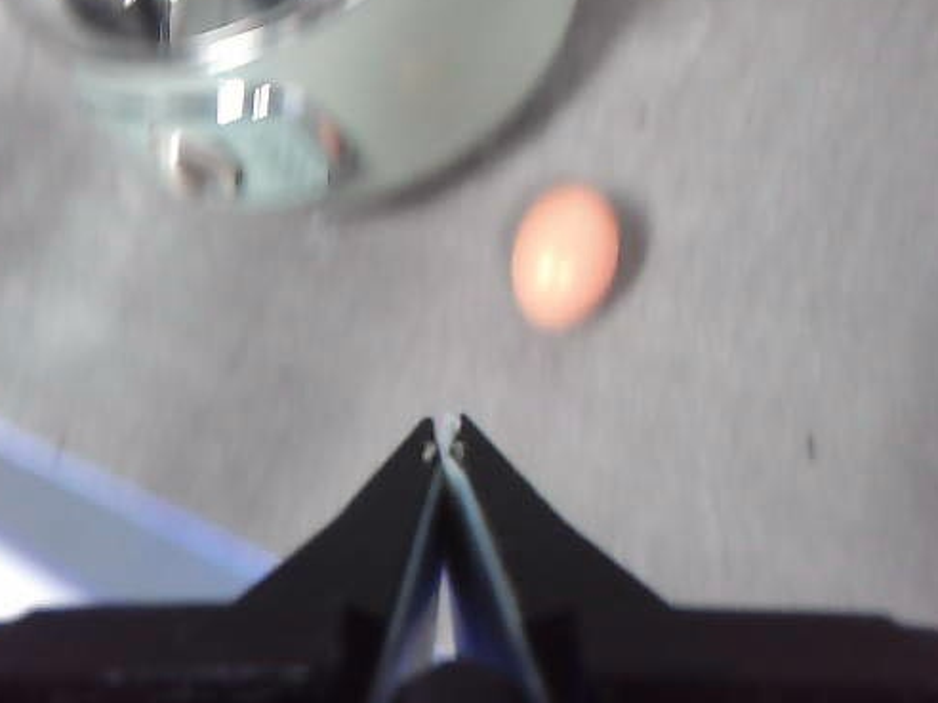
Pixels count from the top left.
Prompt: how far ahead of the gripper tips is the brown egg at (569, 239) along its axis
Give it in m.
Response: Something like 0.213m.

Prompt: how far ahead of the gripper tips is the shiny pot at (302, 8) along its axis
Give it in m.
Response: Something like 0.202m.

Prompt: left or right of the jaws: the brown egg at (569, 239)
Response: Hmm, right.

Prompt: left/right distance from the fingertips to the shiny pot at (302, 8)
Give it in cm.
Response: Approximately 5.0cm to the left.

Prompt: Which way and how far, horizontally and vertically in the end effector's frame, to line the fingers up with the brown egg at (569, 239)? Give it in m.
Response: The gripper should go 0.050m to the right and 0.040m down.

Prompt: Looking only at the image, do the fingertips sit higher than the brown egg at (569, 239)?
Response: No.

